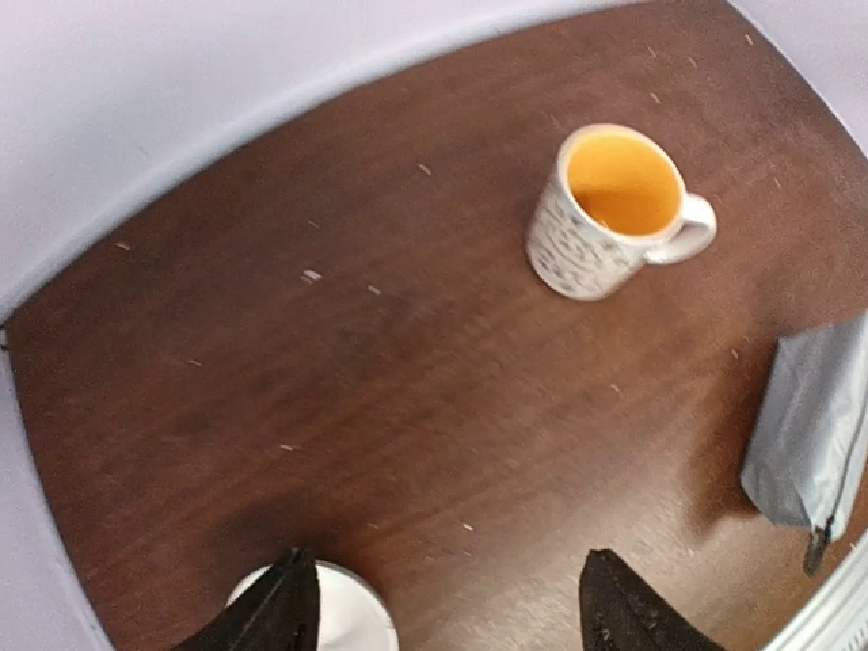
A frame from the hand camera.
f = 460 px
Measured from the camera, the patterned mug seen at (634, 217) is 31.3 cm away.
The lateral offset of the grey cloth seen at (803, 467) from the gripper fingertips is 28.2 cm right.
The patterned mug seen at (634, 217) is positioned to the gripper's right.
For the fingertips to be even with the grey cloth seen at (803, 467), the arm must advance 15.1 cm.
